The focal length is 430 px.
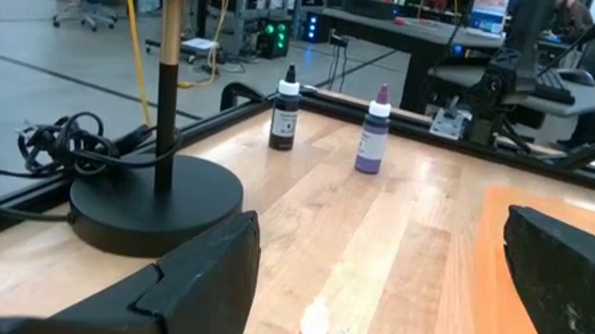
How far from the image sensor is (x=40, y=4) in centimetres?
513.8

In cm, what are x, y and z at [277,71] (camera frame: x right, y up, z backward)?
(-16.4, 82.6, -370.5)

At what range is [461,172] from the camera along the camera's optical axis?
63.0 centimetres

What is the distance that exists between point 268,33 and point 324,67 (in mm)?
647

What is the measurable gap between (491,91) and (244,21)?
11.477 feet

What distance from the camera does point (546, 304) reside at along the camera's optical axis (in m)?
0.08

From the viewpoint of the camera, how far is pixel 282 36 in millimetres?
4004

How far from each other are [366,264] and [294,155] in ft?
0.79

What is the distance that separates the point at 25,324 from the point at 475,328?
14.12 inches

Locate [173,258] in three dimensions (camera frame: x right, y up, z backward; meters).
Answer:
(-0.022, -0.016, -0.080)

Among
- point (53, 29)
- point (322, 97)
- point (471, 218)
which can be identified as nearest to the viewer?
point (471, 218)

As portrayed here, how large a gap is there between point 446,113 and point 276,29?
339.4cm

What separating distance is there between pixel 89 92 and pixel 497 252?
118.61 inches

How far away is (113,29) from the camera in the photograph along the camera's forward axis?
14.997ft

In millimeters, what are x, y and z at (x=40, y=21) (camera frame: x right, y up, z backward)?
(-2517, 1435, -4398)

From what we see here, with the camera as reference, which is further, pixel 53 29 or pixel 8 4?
pixel 8 4

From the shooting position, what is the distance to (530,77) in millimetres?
640

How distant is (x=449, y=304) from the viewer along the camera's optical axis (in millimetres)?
358

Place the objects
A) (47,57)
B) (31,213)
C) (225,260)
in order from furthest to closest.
(47,57) > (31,213) > (225,260)

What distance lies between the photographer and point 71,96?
9.277ft

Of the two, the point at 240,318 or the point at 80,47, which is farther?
the point at 80,47

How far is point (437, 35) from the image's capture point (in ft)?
3.74
